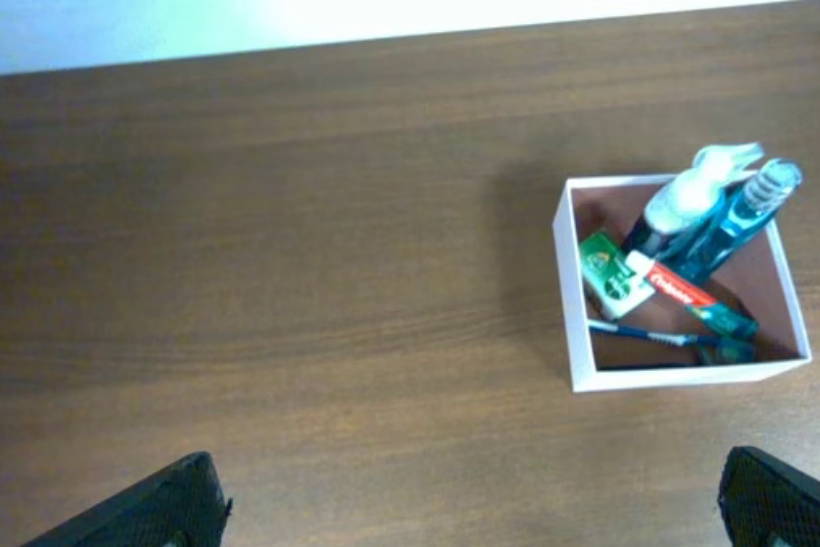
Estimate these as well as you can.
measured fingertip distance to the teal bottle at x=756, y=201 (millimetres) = 421
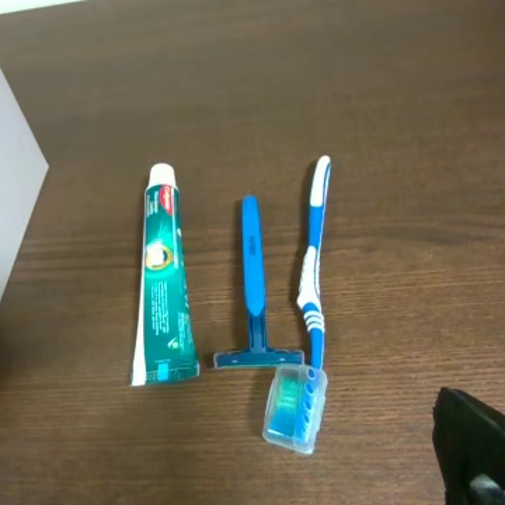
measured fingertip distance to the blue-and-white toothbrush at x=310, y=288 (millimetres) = 158
